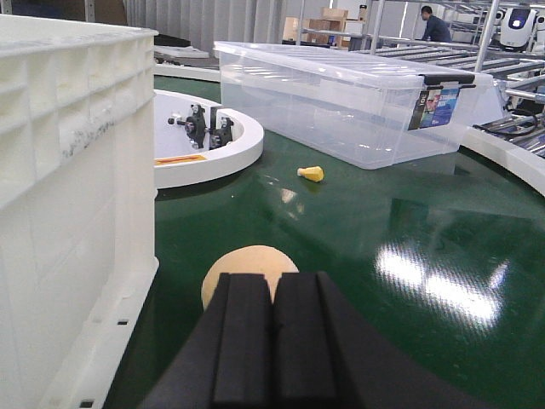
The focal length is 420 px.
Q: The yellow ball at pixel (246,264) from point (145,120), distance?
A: Roughly 14.3 centimeters.
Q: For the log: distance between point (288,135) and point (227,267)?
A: Roughly 64.2 centimeters.
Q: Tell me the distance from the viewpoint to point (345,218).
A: Roughly 57.3 centimeters.
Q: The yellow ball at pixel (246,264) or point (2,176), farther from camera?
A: The yellow ball at pixel (246,264).
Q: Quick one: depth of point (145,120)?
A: Roughly 34.5 centimeters.
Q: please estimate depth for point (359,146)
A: Roughly 78.0 centimeters.
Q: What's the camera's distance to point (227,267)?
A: Roughly 33.5 centimeters.
